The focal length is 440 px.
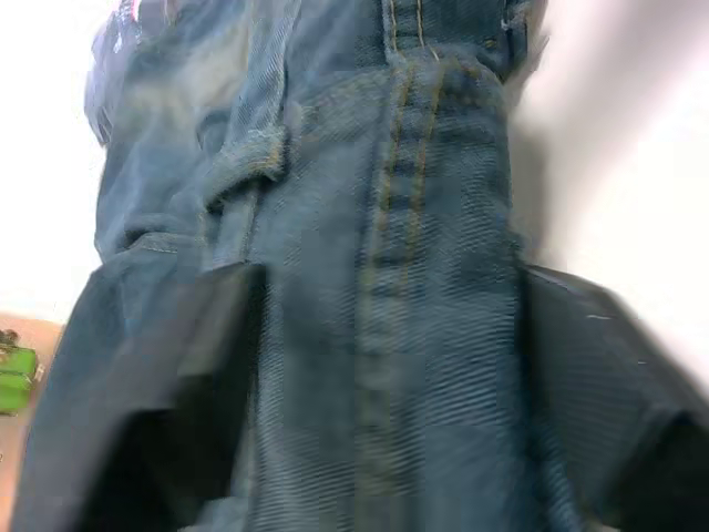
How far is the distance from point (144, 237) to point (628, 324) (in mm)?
178

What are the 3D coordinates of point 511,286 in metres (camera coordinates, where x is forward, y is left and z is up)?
(0.088, -0.032, -0.004)

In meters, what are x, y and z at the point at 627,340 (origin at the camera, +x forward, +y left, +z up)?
(0.065, -0.042, -0.012)

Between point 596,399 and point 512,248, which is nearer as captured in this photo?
point 596,399

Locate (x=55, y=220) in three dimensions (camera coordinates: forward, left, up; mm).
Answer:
(463, 315, 47)

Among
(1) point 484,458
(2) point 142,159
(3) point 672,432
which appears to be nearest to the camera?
(3) point 672,432

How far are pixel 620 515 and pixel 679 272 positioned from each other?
50 mm

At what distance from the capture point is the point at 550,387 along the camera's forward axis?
0.078 m

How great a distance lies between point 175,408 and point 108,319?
140mm

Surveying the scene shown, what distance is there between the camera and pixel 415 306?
0.088m

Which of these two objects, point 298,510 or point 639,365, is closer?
point 639,365

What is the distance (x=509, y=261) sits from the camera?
0.297ft

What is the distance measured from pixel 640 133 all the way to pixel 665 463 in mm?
75

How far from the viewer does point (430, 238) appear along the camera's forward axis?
91 millimetres

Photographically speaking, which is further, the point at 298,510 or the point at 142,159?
the point at 142,159

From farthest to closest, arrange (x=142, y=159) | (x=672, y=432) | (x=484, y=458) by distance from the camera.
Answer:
(x=142, y=159) > (x=484, y=458) > (x=672, y=432)

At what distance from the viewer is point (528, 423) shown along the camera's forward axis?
0.267ft

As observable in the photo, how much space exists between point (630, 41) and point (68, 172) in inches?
20.90

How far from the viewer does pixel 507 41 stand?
4.60 inches

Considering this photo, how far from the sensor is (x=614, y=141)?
10.4 cm

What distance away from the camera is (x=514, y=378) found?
0.081 metres

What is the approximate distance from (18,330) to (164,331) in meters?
0.361

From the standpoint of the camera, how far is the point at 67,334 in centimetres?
17.8
